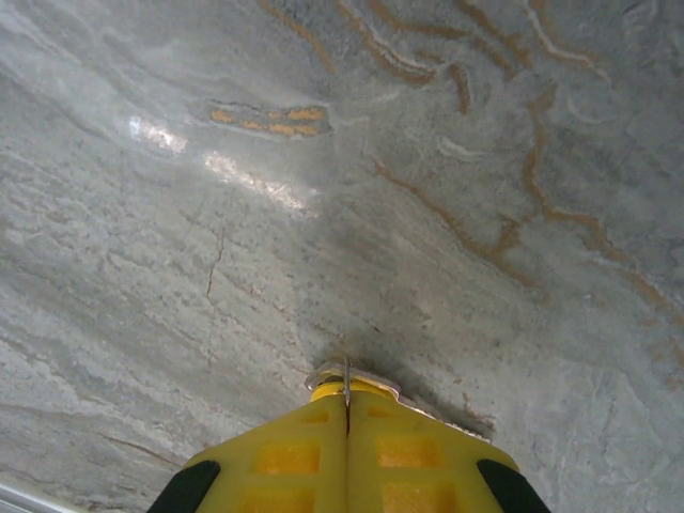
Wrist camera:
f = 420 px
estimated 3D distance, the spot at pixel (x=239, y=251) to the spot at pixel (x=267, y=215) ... 1.2 cm.
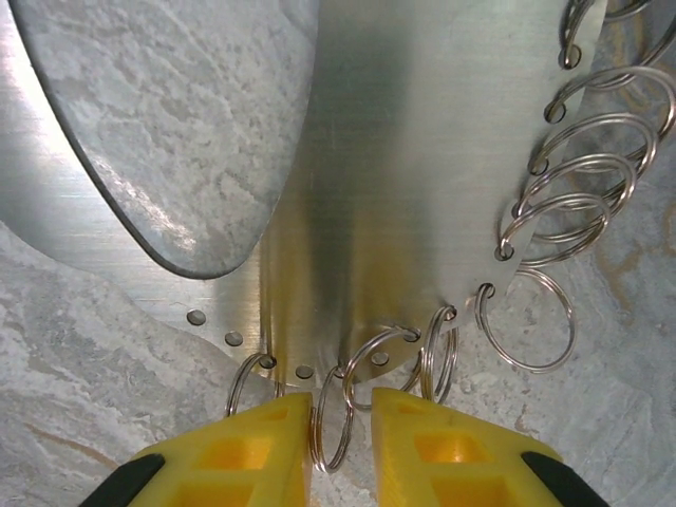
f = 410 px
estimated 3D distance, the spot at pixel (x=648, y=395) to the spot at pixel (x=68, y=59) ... 15.8 cm.
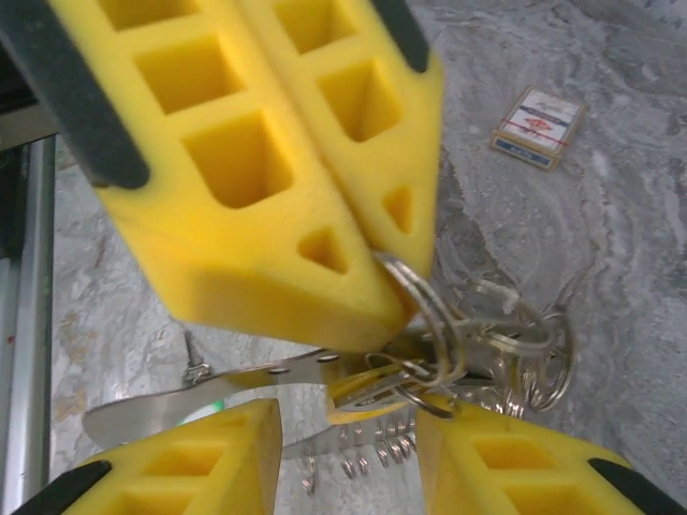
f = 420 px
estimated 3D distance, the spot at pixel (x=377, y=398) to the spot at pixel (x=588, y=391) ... 22.6 cm.
